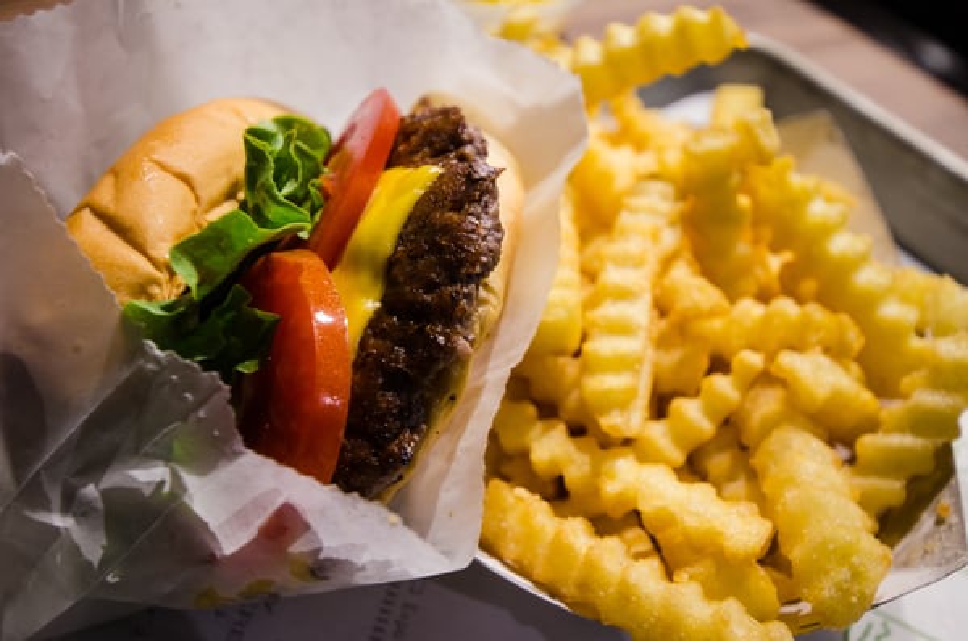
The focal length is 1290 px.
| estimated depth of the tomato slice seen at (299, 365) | 11.1 in |
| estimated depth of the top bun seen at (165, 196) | 11.9 in |
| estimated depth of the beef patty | 11.3 in |
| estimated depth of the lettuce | 11.4 in |
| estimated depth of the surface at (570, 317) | 12.6 in |
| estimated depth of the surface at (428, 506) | 12.1 in |
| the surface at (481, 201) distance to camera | 11.7 in |
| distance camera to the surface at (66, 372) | 10.6 in |
